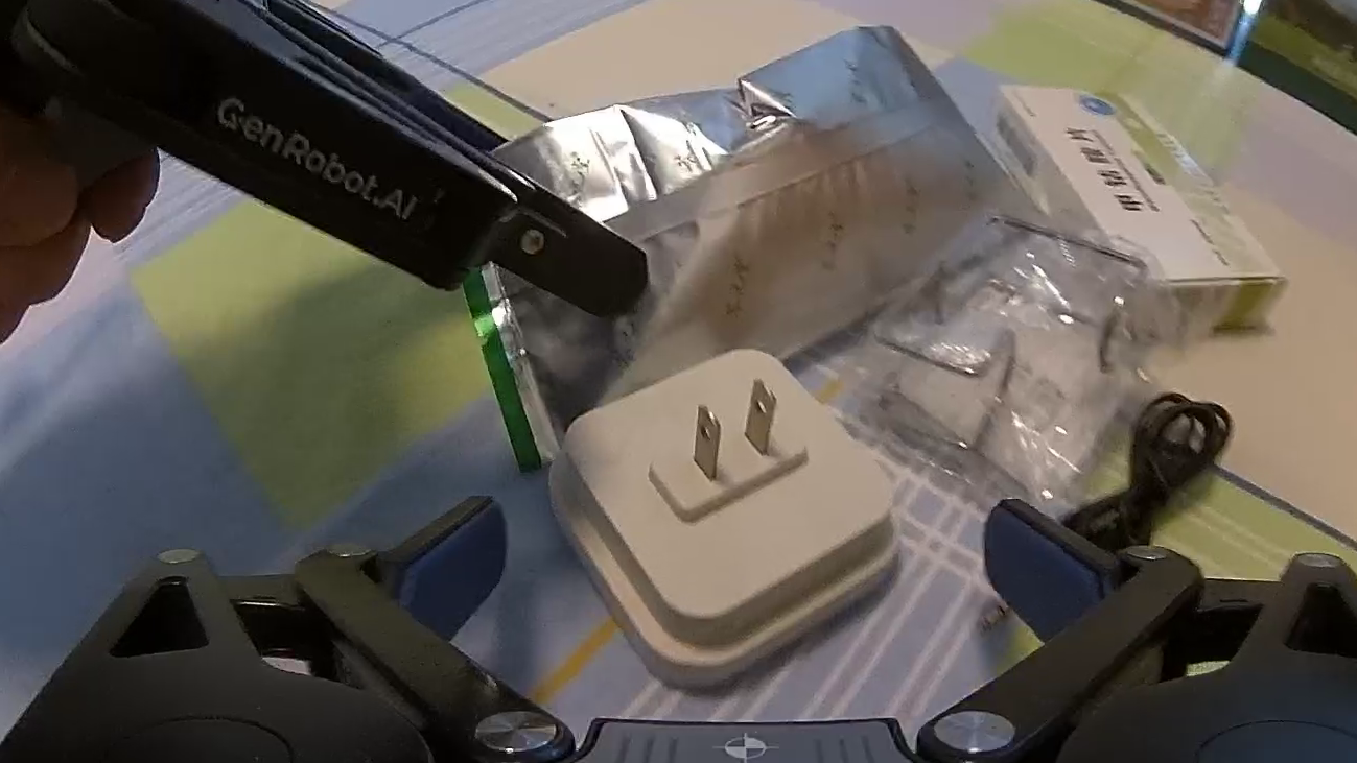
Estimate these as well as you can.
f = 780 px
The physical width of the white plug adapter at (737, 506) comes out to 0.06 m.
